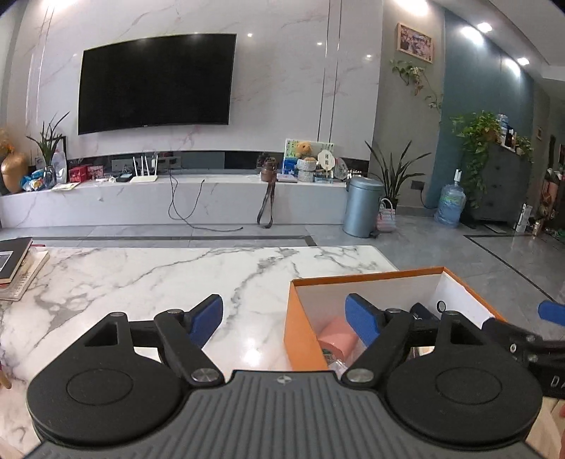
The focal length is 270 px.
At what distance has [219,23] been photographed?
4.547 feet

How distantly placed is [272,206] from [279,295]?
1355 millimetres

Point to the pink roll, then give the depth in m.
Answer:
[337,335], 0.330 m

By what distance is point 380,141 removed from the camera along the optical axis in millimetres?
2020

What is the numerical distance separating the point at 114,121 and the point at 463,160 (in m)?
3.113

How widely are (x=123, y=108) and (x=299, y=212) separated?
1.485 meters

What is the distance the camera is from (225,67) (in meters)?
1.476

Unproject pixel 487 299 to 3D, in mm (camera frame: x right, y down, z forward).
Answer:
(1170, 365, 1147)

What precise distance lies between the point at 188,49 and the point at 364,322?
1.926 meters

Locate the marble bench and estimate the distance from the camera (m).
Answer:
[148, 282], 0.478 m

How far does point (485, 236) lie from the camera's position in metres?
2.096

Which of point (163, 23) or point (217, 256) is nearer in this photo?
point (217, 256)

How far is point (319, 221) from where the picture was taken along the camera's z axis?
75.66 inches

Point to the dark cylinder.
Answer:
(422, 313)

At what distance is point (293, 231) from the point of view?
178.1 cm

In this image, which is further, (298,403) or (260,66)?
(260,66)

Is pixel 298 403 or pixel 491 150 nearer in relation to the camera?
pixel 298 403

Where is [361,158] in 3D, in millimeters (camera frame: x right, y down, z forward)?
(638, -633, 2045)

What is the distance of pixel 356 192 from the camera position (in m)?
1.705

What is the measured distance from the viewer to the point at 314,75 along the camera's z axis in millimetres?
1693
